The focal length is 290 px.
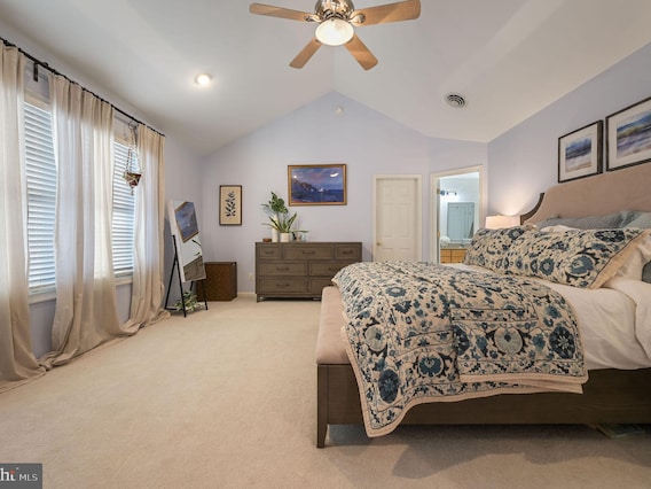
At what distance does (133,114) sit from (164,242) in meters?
1.59

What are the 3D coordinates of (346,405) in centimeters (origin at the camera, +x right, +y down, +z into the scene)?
(10, 73, 130)

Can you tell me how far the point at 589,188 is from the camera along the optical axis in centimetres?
229

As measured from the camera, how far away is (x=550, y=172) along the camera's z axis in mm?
2905

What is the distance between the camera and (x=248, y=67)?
3.33 meters

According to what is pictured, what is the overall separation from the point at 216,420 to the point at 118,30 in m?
3.01

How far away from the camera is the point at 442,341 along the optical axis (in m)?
1.23

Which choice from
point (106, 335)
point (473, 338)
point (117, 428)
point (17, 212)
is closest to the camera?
point (473, 338)

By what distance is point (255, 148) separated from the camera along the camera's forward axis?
4.90 metres

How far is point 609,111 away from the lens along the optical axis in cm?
226

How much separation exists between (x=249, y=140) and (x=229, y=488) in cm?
474

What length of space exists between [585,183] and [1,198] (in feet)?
14.0

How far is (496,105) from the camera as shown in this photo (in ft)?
10.6

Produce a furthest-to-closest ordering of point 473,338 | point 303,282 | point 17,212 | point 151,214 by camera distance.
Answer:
point 303,282 → point 151,214 → point 17,212 → point 473,338

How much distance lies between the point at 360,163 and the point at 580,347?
405 centimetres

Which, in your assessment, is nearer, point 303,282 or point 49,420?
point 49,420

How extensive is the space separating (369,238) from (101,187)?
11.7 ft

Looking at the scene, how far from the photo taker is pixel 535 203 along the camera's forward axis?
307cm

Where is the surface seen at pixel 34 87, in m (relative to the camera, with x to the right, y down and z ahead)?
(-2.19, -1.18, 2.20)

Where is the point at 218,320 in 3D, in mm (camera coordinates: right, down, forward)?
(-1272, 908, 3438)

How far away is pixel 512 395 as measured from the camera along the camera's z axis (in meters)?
1.31

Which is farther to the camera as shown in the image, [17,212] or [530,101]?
[530,101]
